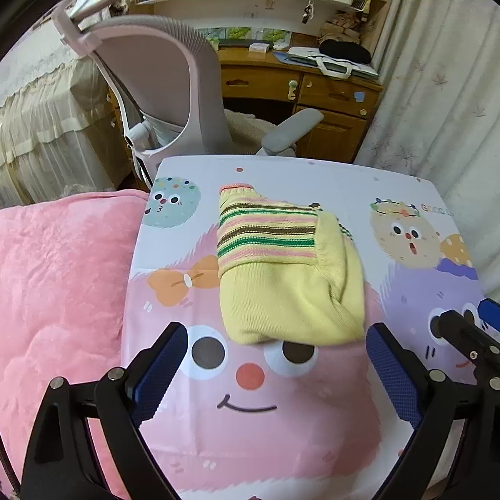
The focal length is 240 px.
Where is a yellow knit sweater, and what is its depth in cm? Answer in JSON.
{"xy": [291, 269], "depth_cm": 26.3}
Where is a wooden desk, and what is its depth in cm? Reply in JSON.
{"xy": [314, 92], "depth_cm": 78.2}
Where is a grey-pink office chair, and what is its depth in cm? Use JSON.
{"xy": [160, 85], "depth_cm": 33.4}
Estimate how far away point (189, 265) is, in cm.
31.9
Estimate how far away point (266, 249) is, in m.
0.257
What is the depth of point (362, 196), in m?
0.435
